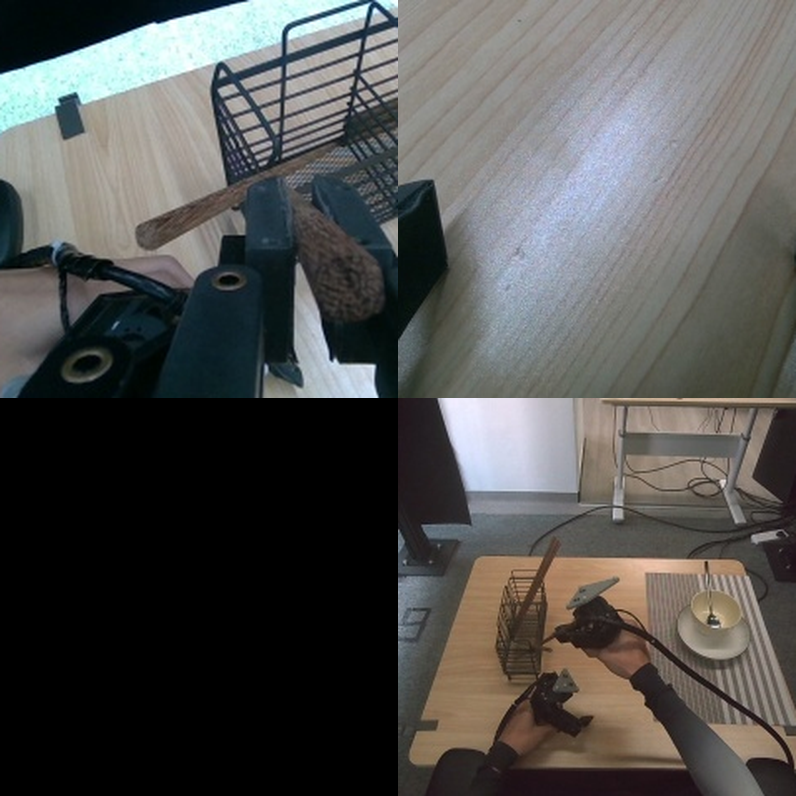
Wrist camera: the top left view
Looking at the surface at (212,59) and the surface at (173,291), the one further back is the surface at (212,59).
The vector from the surface at (358,271) to the surface at (173,291) has a length of 4.9 inches.
The Euclidean distance from the surface at (90,165) to the surface at (212,316) measures 13.6 inches.
By my estimate, the surface at (358,271) is 2.8 inches from the camera.
The range from the camera to the surface at (90,165) is 15.4 inches.
Depth-wise, of the surface at (144,135) and the surface at (212,316), the nearer is the surface at (212,316).
In this image, the depth of the surface at (346,130) is roughly 12.2 inches.
